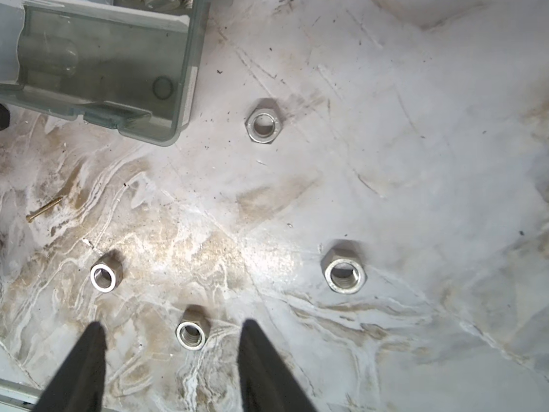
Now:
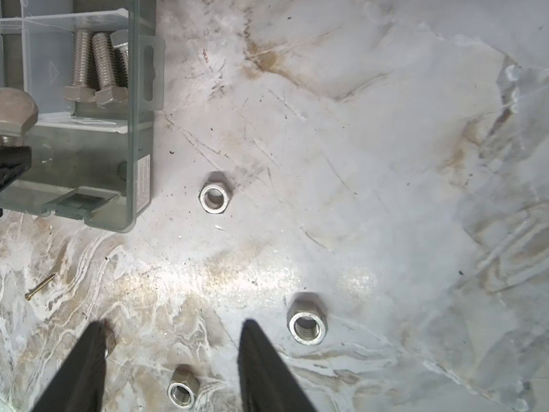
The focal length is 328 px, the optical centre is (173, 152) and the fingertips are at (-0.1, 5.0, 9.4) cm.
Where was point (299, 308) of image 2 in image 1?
[337, 255]
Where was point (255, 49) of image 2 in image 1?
out of view
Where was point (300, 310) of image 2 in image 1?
[340, 257]
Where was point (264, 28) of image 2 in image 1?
out of view
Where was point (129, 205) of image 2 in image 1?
[176, 115]
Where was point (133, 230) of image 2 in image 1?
[169, 149]
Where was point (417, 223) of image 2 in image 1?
[485, 176]
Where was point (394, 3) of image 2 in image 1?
out of view
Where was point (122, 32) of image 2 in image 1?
out of view
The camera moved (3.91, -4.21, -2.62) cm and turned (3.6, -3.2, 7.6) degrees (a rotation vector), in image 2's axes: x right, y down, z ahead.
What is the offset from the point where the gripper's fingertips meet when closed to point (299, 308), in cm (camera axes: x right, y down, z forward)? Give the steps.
In image 1: (337, 255)
Lens distortion: small
Corrected for the turn = (337, 255) rotated by (-3.6, 3.2, -7.6) degrees = (379, 256)
Shift in x = 379 - 299 = 80 px
Pixels from centre = 379 - 173 = 206 px
Depth = (focal length * move right - pixels from centre * move ahead) / shift = (328 * 3.91 - 206 * (-2.62)) / 80 = (1282.48 - (-539.72)) / 80 = 1822.2 / 80 = 22.8 cm
Right of the camera: about 8.7 cm
Down from the camera: about 10.2 cm
Offset = (right, down, depth) - fingertips = (8.7, 10.2, 22.8) - (-0.1, 5.0, 9.4) = (8.8, 5.2, 13.4) cm
Is that point where the fingertips would close? no
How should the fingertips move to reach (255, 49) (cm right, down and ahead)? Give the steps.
In image 1: out of view, so can't triangulate
Depth by eye: about 22.2 cm
Right of the camera: about 5.5 cm
Down from the camera: about -6.5 cm
Offset = (right, down, depth) - fingertips = (5.5, -6.5, 22.2) - (-0.1, 5.0, 9.4) = (5.6, -11.5, 12.8) cm
Is that point where the fingertips would close? no
